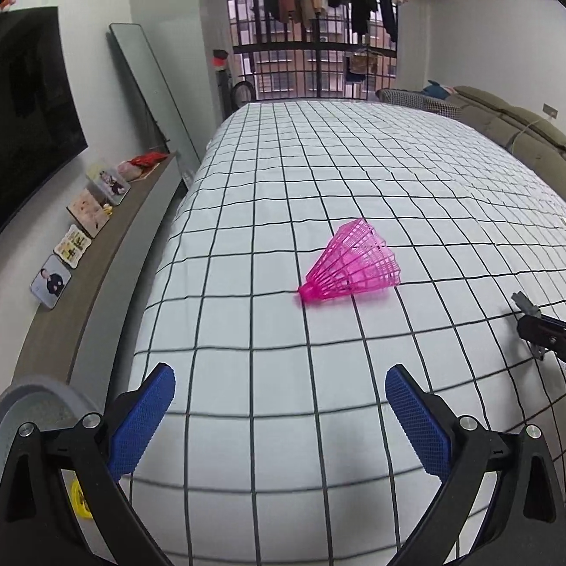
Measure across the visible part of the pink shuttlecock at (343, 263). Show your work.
True size ≈ 4.9 cm
Edge pixels: (335, 233), (353, 295)
Size in pixels = √((353 − 335)² + (295 − 233)²) = 65 px
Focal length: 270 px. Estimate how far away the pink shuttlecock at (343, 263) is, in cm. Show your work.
Distance = focal length × true size ÷ size in pixels = 270 × 4.9 ÷ 65 = 20.4 cm
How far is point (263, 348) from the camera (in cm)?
17.3
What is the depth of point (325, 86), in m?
2.87
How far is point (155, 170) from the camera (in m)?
1.29
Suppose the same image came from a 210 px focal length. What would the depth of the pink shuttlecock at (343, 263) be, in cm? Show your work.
Distance = focal length × true size ÷ size in pixels = 210 × 4.9 ÷ 65 = 15.8 cm
